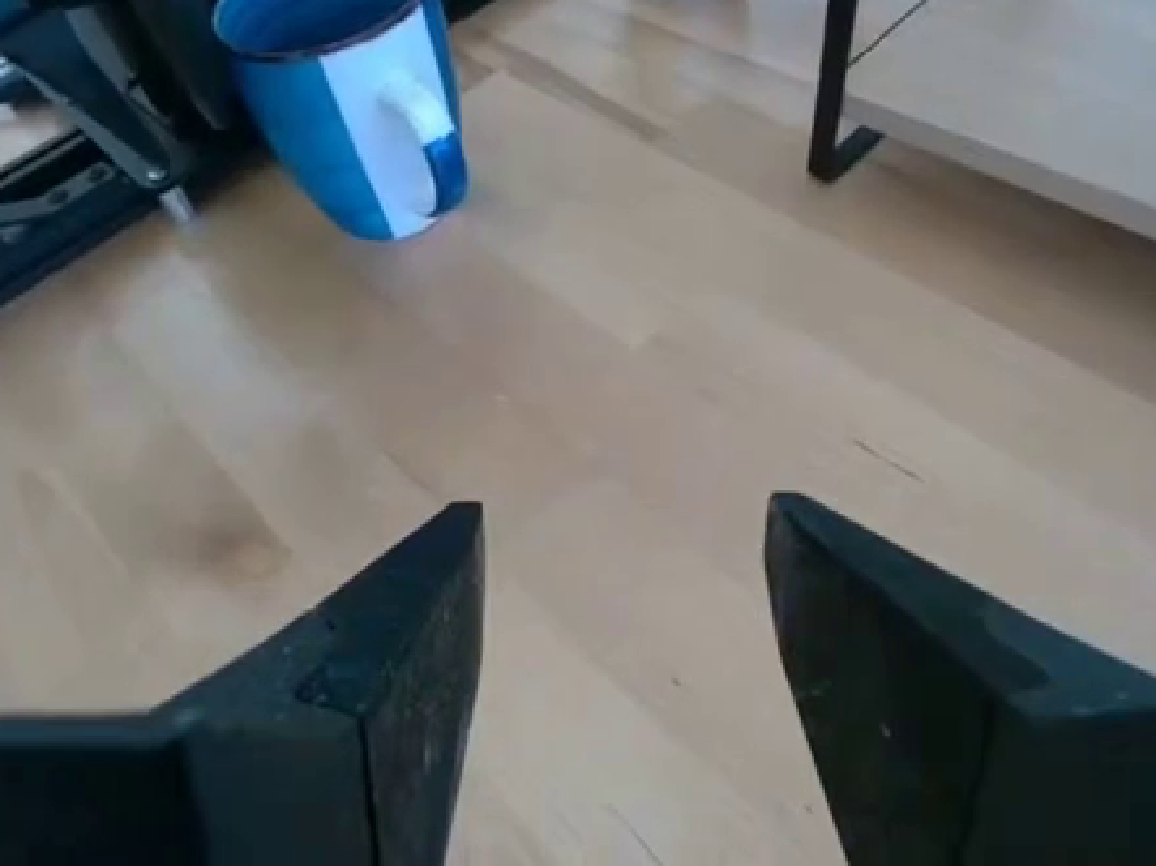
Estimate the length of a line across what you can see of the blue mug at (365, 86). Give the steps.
Real size ≈ 7.6 cm
Edges: (257, 123), (450, 59)
Size in the image = √((450 − 257)² + (123 − 59)²) = 203 px
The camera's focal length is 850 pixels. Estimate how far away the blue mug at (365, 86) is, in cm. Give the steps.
Depth = focal length × real size / size in the image = 850 × 7.6 / 203 = 31.8 cm
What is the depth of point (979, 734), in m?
0.06
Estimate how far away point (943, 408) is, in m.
0.29
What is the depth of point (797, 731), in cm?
23.4
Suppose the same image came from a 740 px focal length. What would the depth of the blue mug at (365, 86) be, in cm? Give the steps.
Depth = focal length × real size / size in the image = 740 × 7.6 / 203 = 27.7 cm
